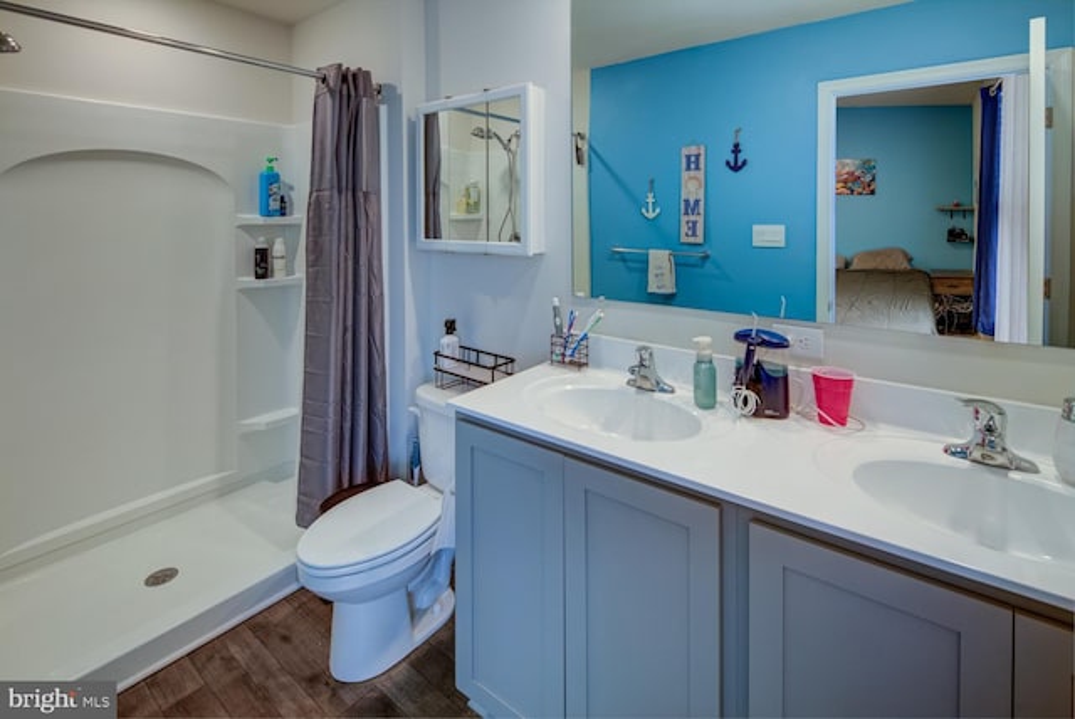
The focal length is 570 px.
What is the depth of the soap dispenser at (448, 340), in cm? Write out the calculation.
Edges: (453, 318), (447, 368)
True size across the view ~ 19.4 cm
Size in the image = sqrt((453 - 447)**2 + (368 - 318)**2) = 50 px
Distance = focal length * true size / size in the image = 570 * 19.4 / 50 = 221.2 cm
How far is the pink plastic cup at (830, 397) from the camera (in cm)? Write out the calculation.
Edges: (832, 368), (833, 427)
True size across the view ~ 13.5 cm
Size in the image = sqrt((833 - 832)**2 + (427 - 368)**2) = 59 px
Distance = focal length * true size / size in the image = 570 * 13.5 / 59 = 130.4 cm
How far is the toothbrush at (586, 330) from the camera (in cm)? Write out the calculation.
Edges: (602, 309), (567, 357)
True size across the view ~ 18.3 cm
Size in the image = sqrt((602 - 567)**2 + (357 - 309)**2) = 59 px
Distance = focal length * true size / size in the image = 570 * 18.3 / 59 = 176.8 cm
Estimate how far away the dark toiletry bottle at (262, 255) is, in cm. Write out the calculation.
Edges: (262, 236), (262, 279)
True size across the view ~ 19.4 cm
Size in the image = 279 - 236 = 43 px
Distance = focal length * true size / size in the image = 570 * 19.4 / 43 = 257.2 cm
